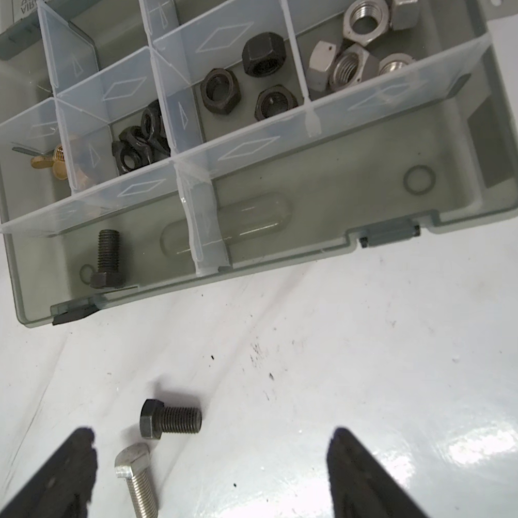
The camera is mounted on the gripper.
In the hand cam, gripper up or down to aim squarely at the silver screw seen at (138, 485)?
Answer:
down
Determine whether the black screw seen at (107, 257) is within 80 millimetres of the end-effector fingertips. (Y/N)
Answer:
N.
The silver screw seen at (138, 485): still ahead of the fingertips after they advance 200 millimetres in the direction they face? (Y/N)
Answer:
N.
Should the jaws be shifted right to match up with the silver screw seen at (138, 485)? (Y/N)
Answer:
N.
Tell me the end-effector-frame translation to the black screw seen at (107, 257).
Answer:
Left by 76 millimetres; down by 27 millimetres; forward by 162 millimetres.
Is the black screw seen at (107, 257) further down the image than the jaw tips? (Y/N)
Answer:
N.
